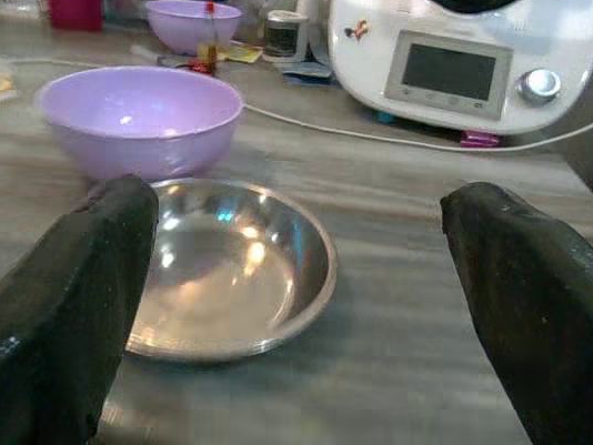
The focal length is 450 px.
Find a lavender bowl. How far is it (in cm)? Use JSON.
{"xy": [140, 117], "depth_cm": 36.0}
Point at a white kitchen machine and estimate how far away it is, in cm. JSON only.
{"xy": [460, 18], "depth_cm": 48.6}
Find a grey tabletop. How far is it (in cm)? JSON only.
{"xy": [399, 357], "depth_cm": 21.3}
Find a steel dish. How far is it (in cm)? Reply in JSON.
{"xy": [227, 267], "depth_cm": 24.9}
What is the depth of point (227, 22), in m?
0.63
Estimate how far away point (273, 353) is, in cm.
20.9
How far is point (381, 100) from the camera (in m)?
0.48
